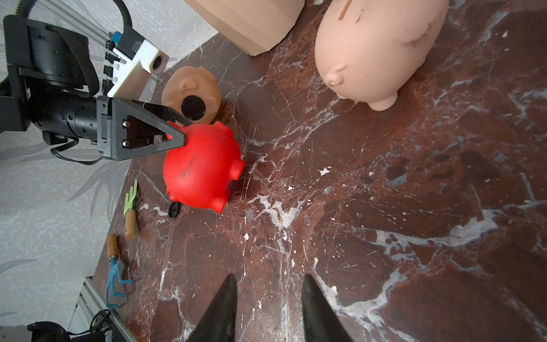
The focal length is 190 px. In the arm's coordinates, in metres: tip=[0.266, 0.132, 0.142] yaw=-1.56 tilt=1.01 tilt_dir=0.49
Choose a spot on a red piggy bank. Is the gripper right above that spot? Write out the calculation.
Red piggy bank: at (201, 168)
Spot straight below the gripper: (347, 269)
Offset right in the picture ≈ -0.137 m
Offset up in the picture ≈ 0.106 m
Picture right, in the arm's axes = (cos(yaw), sin(yaw)) = (cos(-1.56), sin(-1.56)) = (0.011, -1.000)
Picture up, in the arm's axes = (-sin(yaw), cos(yaw)) = (1.000, 0.011)
Move = offset right × picture right + offset up × picture up = -0.137 × (0.011, -1.000) + 0.106 × (1.000, 0.011) = (0.104, 0.138) m
Target = tip + move = (0.266, 0.132) + (0.104, 0.138) = (0.370, 0.270) m
Distance to move = √(0.104² + 0.138²) = 0.173 m
Lined up (within 0.02 m)? 0.173 ≥ 0.02, so no
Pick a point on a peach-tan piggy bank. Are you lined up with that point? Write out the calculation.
Peach-tan piggy bank: at (378, 50)
Spot straight below the gripper: (347, 269)
Offset right in the picture ≈ 0.070 m
Offset up in the picture ≈ 0.158 m
Picture right, in the arm's axes = (cos(yaw), sin(yaw)) = (cos(-1.56), sin(-1.56)) = (0.011, -1.000)
Picture up, in the arm's axes = (-sin(yaw), cos(yaw)) = (1.000, 0.011)
Move = offset right × picture right + offset up × picture up = 0.070 × (0.011, -1.000) + 0.158 × (1.000, 0.011) = (0.159, -0.068) m
Target = tip + move = (0.266, 0.132) + (0.159, -0.068) = (0.425, 0.064) m
Distance to move = √(0.159² + (-0.068)²) = 0.173 m
Lined up (within 0.02 m)? 0.173 ≥ 0.02, so no
